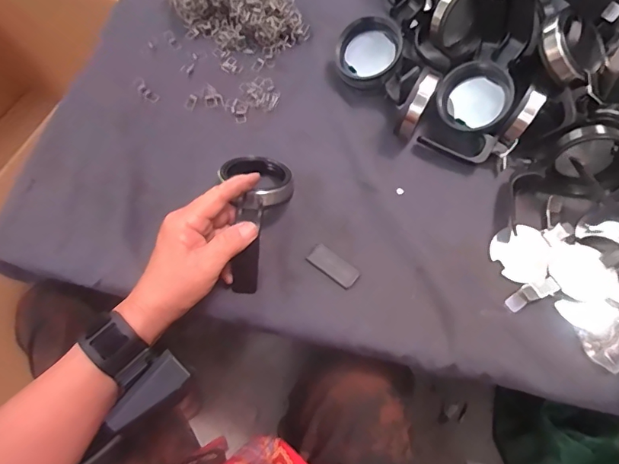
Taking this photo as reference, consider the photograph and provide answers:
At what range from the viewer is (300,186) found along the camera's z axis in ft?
1.480

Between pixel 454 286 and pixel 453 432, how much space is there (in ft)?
1.694

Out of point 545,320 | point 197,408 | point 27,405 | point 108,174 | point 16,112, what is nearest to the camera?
point 27,405

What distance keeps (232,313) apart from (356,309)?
0.370 ft

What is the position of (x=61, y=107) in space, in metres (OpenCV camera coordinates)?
(-0.267, -0.134, 0.482)

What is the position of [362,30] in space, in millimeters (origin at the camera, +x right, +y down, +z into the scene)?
(57, -217, 481)

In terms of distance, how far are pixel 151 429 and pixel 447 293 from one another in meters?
0.354

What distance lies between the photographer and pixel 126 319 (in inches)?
13.81

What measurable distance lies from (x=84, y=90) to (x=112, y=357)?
0.302 meters

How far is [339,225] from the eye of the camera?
43.9 centimetres

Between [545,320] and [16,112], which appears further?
[16,112]

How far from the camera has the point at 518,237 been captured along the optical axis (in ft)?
1.410

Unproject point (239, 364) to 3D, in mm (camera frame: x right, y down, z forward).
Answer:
(-129, 245, 826)

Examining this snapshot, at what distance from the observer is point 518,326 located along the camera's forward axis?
1.317 ft

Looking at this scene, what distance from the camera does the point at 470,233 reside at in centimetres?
43.6

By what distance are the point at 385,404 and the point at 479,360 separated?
10.3cm

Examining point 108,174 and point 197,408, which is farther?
point 197,408

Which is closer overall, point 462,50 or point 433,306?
point 433,306

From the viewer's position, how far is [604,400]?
1.273 feet

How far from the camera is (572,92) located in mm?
408

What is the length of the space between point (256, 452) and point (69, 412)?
0.639ft

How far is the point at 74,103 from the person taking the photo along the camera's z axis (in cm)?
48.1

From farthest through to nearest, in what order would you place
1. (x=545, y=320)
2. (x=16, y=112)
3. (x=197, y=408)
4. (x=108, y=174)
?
(x=16, y=112)
(x=197, y=408)
(x=108, y=174)
(x=545, y=320)
